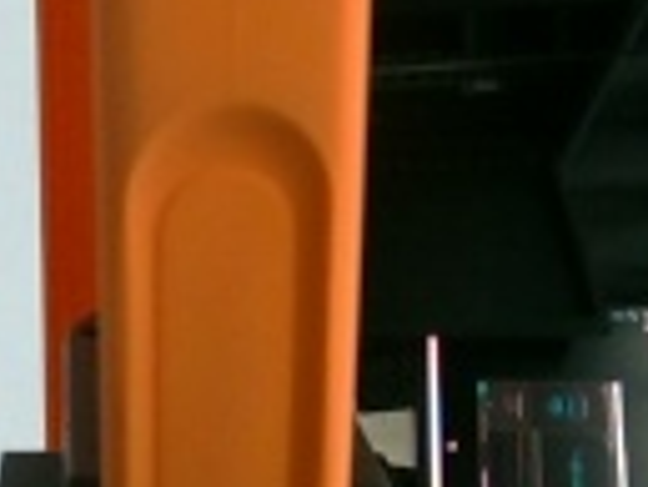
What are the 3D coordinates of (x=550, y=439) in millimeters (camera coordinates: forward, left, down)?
(1729, -327, 298)

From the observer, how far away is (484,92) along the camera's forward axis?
7.212 ft

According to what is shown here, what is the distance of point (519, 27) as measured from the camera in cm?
215.5

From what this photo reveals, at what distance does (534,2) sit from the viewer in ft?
5.332

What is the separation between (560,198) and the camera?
1.977 metres

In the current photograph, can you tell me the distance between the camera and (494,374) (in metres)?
1.753

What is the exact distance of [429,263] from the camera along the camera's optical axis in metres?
1.833

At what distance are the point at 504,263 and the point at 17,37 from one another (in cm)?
151.2

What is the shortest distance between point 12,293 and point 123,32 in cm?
32.8

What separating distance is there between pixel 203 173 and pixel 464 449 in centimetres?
171.3

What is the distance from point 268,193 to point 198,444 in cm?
1.3

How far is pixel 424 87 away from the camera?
219.3 centimetres

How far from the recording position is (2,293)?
1.148 ft

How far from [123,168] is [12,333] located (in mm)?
325

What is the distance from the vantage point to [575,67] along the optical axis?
6.440ft

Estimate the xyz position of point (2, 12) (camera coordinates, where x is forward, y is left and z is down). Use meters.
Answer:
(0.359, 0.108, -0.078)

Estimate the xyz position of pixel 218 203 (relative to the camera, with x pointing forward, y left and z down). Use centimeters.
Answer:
(5.3, 0.5, -0.2)
